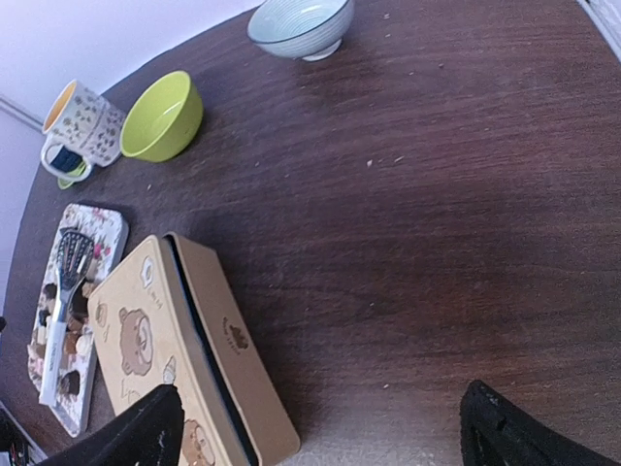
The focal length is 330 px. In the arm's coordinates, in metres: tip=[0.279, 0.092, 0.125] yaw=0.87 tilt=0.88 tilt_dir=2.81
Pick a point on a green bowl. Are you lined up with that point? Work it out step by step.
Green bowl: pixel (167, 97)
Going straight down, the gripper lands at: (393, 380)
Error right in the image: about -0.229 m
Error up in the image: about 0.303 m
Image right, in the arm's axes = (cos(yaw), sin(yaw)) = (cos(0.87), sin(0.87)) = (0.645, 0.764)
Image up, in the arm's axes = (-sin(yaw), cos(yaw)) = (-0.764, 0.645)
Move = error right * image right + error up * image up = -0.229 * (0.645, 0.764) + 0.303 * (-0.764, 0.645) = (-0.379, 0.020) m
Goal = tip + move = (0.279, 0.092) + (-0.379, 0.020) = (-0.100, 0.112) m
Distance to move = sqrt((-0.379)^2 + 0.020^2) = 0.380 m
Lined up (within 0.02 m)? 0.380 >= 0.02, so no
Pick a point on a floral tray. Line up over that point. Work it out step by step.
Floral tray: pixel (104, 225)
Going straight down, the gripper lands at: (393, 380)
Error right in the image: about -0.355 m
Error up in the image: about 0.169 m
Image right, in the arm's axes = (cos(yaw), sin(yaw)) = (cos(0.87), sin(0.87)) = (0.645, 0.764)
Image up, in the arm's axes = (-sin(yaw), cos(yaw)) = (-0.764, 0.645)
Move = error right * image right + error up * image up = -0.355 * (0.645, 0.764) + 0.169 * (-0.764, 0.645) = (-0.358, -0.162) m
Goal = tip + move = (0.279, 0.092) + (-0.358, -0.162) = (-0.079, -0.070) m
Distance to move = sqrt((-0.358)^2 + (-0.162)^2) = 0.393 m
Lined up already (within 0.02 m)? 0.393 >= 0.02, so no
